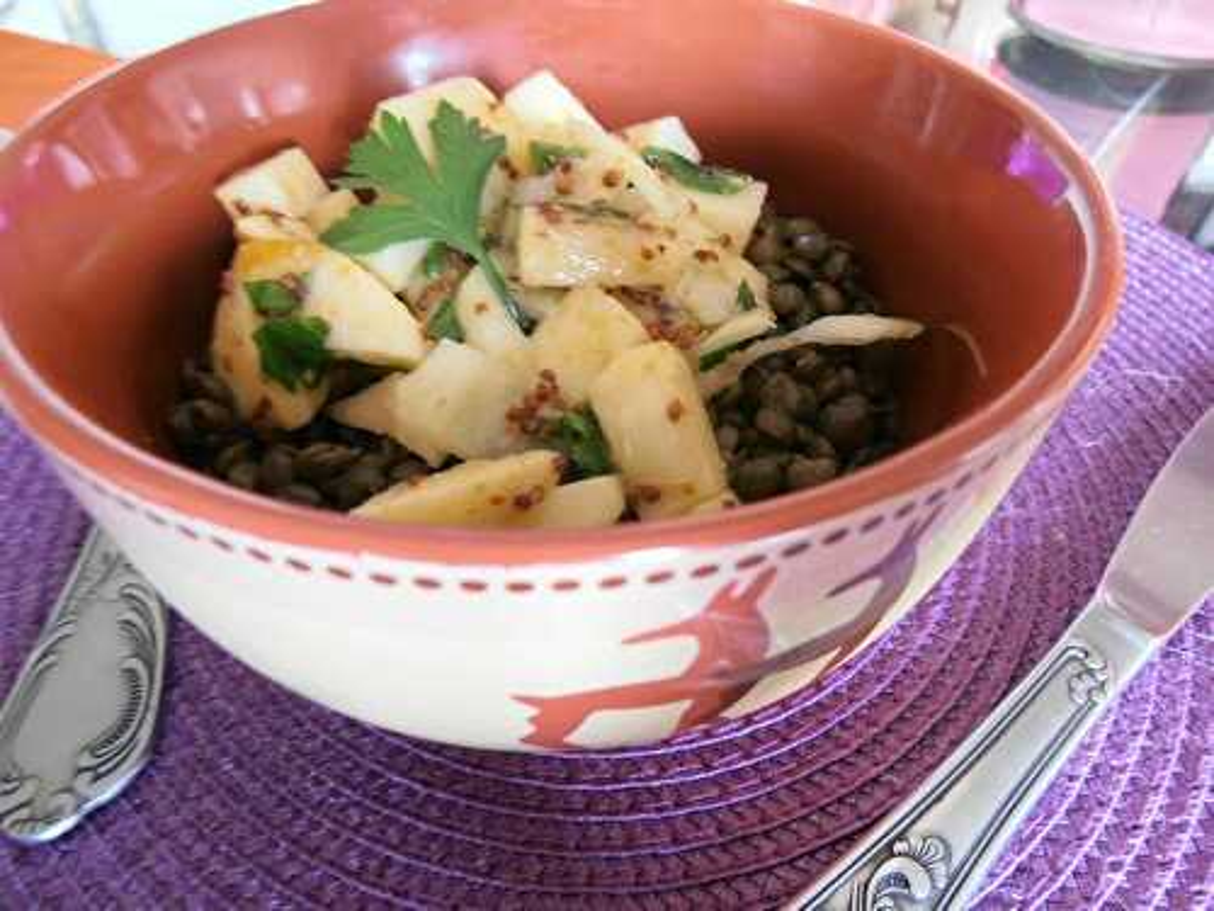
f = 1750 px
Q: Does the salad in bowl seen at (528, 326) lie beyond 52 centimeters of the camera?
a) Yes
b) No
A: b
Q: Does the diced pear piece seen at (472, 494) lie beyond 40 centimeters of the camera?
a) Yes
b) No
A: b
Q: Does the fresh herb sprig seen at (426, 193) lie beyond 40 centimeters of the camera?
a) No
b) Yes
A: a
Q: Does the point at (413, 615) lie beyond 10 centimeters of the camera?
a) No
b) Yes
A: b
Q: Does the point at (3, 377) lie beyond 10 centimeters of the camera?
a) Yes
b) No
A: a
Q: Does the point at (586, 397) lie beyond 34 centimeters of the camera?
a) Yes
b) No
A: b
